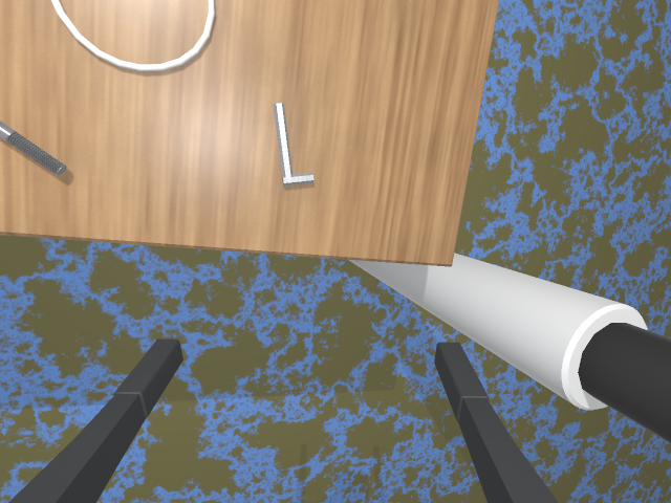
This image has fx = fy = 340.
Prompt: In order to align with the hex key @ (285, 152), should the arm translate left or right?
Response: Going by the photo, left.

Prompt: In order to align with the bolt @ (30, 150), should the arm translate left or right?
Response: Going by the photo, left.

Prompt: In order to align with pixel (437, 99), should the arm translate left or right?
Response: Going by the photo, right.

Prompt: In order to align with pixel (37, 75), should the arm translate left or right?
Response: Going by the photo, left.

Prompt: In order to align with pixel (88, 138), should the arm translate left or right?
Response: Going by the photo, left.

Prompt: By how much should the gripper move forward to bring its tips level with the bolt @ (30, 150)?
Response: 0.054m in the pointing direction.

